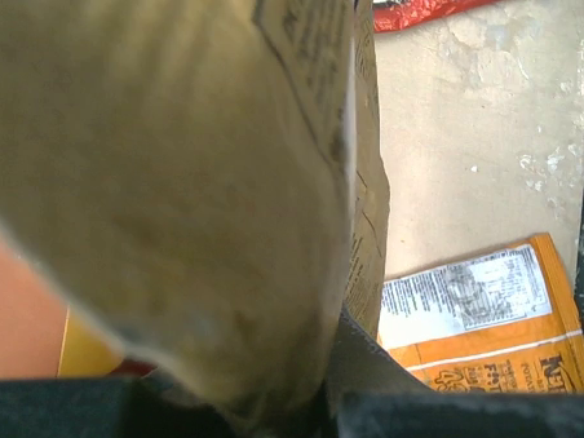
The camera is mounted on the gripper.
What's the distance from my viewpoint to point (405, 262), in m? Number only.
0.474
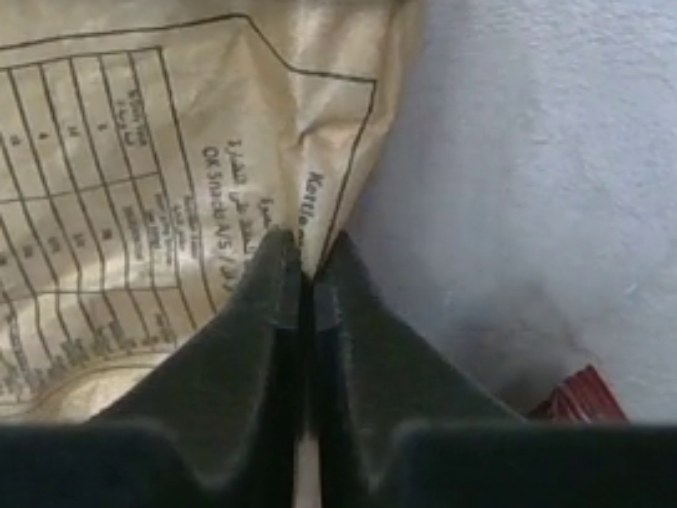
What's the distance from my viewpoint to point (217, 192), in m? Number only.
0.145
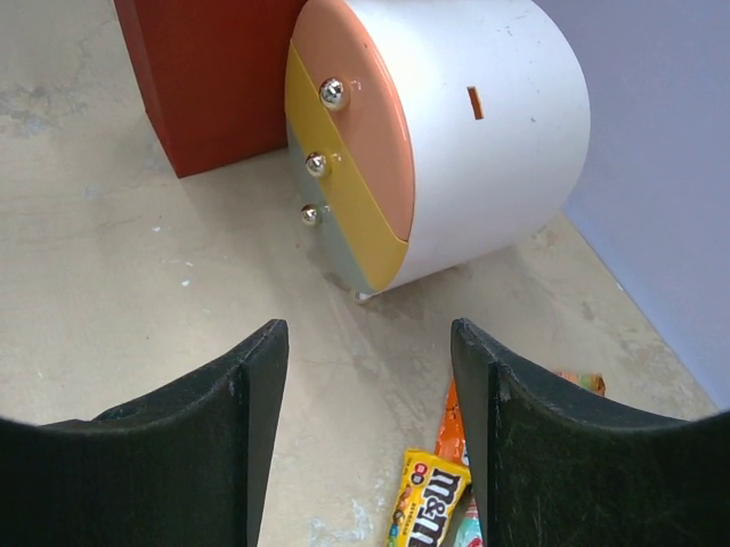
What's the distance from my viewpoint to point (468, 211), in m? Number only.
0.323
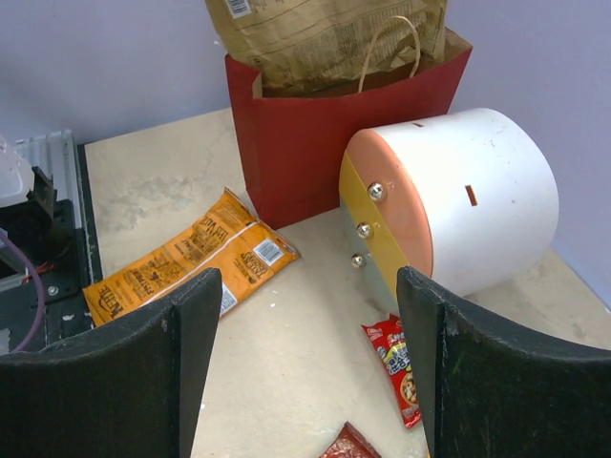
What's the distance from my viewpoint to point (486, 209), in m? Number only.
0.383
